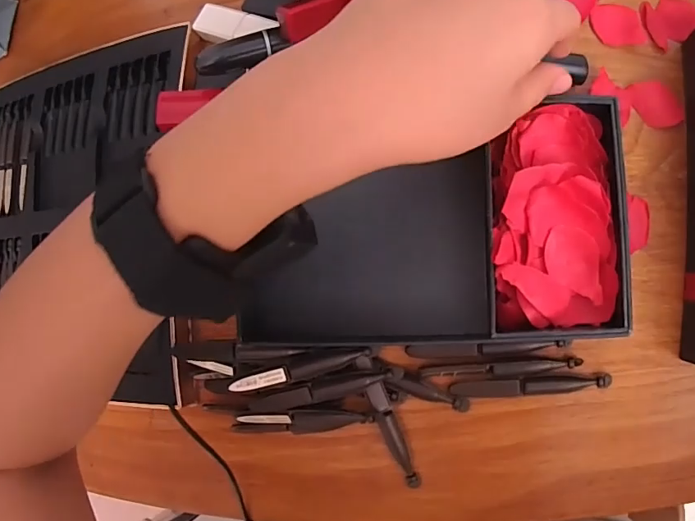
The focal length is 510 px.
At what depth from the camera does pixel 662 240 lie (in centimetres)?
24.6

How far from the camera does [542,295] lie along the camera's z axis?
227 mm

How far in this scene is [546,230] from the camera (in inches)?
9.25

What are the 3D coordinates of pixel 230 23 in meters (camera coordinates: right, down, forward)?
(-0.083, -0.151, 0.297)

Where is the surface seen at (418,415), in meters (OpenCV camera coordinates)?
(0.038, 0.089, 0.278)

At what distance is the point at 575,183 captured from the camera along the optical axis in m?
0.220

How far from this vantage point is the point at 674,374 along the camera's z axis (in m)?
0.240

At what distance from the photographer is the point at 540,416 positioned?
0.258 meters

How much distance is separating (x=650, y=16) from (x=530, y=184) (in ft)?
0.508

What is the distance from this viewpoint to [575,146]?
23.3cm

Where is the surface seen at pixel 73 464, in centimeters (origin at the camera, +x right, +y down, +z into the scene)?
(-14.9, 10.1, 22.0)

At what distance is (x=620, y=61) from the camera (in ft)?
0.848

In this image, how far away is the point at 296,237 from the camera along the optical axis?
20.5 cm
